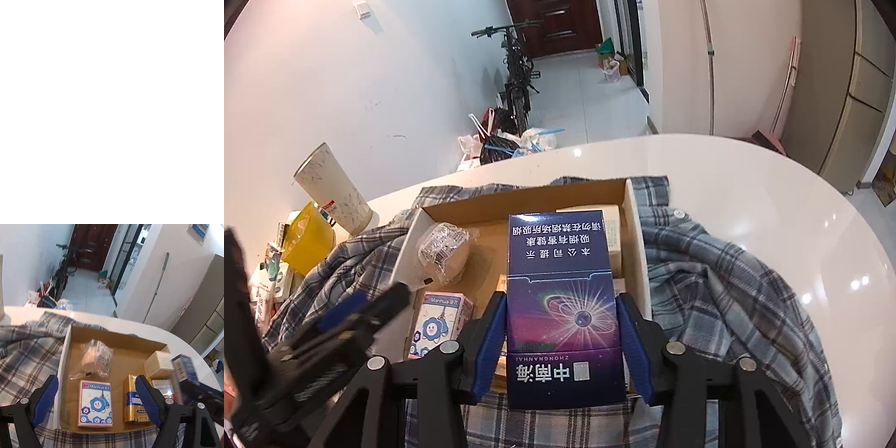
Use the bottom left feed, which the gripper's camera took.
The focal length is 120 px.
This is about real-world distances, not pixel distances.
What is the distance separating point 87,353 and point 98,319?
0.632 feet

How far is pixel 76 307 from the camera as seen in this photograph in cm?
169.8

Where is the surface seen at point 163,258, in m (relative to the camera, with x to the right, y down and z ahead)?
(0.607, -0.882, 1.071)

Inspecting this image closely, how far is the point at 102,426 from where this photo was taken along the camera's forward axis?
129mm

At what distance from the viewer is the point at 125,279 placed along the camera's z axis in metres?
2.38

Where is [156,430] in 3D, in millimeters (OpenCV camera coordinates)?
(92, 176, 165)

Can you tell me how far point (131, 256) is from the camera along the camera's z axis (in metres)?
1.97

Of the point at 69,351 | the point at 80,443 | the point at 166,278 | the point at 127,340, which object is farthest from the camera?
the point at 166,278

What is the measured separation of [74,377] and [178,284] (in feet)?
5.46

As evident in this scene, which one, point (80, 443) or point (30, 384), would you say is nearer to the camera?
point (80, 443)

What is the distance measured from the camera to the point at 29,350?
6.88 inches

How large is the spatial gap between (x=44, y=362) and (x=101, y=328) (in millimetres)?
167

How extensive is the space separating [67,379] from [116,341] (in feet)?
0.43

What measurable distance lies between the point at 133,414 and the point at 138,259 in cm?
159.8

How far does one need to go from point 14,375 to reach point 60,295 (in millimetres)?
1578

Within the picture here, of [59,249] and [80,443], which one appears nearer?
[80,443]

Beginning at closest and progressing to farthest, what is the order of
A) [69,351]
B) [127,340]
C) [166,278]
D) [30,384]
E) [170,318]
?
[30,384], [69,351], [127,340], [166,278], [170,318]

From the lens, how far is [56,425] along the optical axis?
9.8cm

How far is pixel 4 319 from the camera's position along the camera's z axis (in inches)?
8.57

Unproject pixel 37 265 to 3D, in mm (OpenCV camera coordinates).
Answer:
(-940, -957, 1161)

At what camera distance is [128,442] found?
13.8 cm

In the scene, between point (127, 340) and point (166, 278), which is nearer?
point (127, 340)

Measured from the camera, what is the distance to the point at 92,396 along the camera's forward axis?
156 mm
